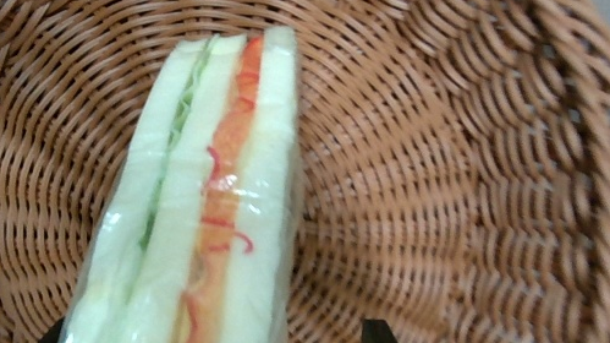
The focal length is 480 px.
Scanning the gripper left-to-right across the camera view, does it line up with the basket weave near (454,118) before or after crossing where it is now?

after

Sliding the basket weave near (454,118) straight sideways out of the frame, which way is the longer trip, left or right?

left

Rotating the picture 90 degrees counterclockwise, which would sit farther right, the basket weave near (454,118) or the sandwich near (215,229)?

the sandwich

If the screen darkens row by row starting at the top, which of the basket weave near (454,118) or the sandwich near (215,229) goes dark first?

the basket weave

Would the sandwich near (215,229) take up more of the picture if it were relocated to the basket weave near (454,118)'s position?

no

